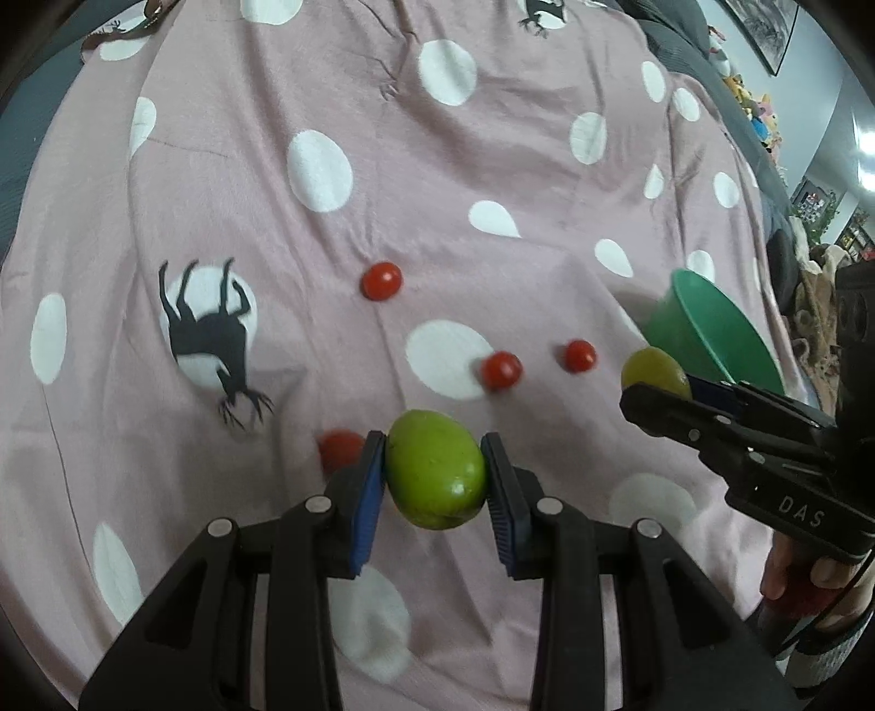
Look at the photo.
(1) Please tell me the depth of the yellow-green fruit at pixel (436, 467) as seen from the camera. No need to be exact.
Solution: About 4 inches.
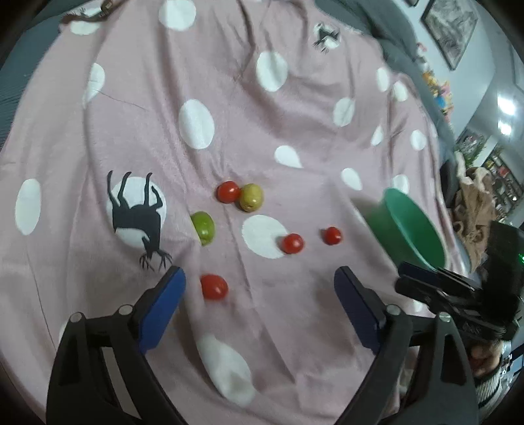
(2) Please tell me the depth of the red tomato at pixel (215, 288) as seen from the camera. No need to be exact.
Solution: About 7 inches.
